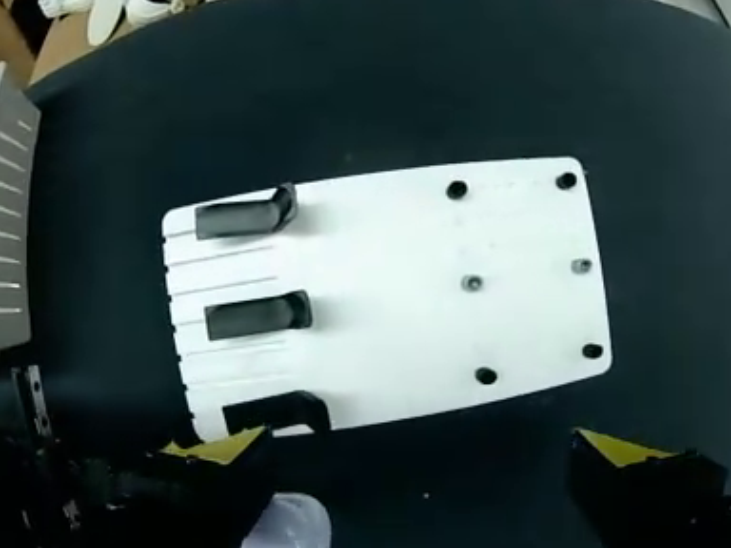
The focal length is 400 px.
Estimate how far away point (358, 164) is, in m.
0.256
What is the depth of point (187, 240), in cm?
23.2
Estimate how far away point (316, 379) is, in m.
0.242
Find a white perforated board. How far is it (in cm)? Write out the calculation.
Position in the image: (379, 248)
Edges: (369, 176), (404, 417)
Apparent size = √((404 − 369)² + (417 − 176)²) = 244 px
Actual size ≈ 15.7 cm
Distance from the camera = focal length × actual size / apparent size = 400 × 15.7 / 244 = 25.7 cm
